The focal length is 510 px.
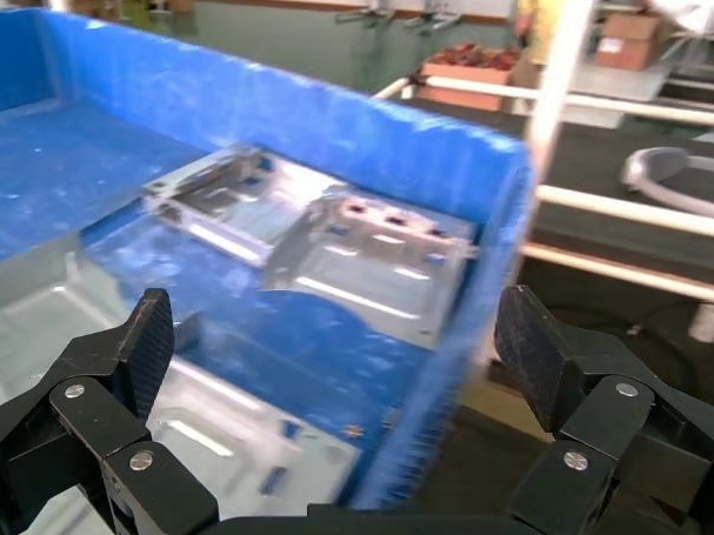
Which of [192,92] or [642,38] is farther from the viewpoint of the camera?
[642,38]

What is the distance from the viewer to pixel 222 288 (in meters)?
0.312

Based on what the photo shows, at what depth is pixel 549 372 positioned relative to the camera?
130mm

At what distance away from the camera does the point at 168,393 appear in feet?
0.786

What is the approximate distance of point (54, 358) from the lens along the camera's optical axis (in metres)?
0.253

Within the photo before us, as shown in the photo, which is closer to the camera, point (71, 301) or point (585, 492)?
point (585, 492)

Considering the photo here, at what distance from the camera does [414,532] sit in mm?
69

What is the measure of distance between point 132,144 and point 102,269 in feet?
0.673

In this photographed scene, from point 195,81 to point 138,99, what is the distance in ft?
0.323

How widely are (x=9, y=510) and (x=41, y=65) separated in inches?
23.10

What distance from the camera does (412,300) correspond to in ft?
1.036

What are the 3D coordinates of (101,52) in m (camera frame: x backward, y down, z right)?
(-0.472, -0.208, -0.246)

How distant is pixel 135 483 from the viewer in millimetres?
75

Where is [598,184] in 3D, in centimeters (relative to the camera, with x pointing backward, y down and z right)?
(-96.1, -14.9, 42.6)

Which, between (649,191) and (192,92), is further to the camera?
(649,191)

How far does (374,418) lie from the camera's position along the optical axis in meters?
0.245

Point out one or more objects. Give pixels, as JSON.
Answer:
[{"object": "blue wall", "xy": [444, 389]}]

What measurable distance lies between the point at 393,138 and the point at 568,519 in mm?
315
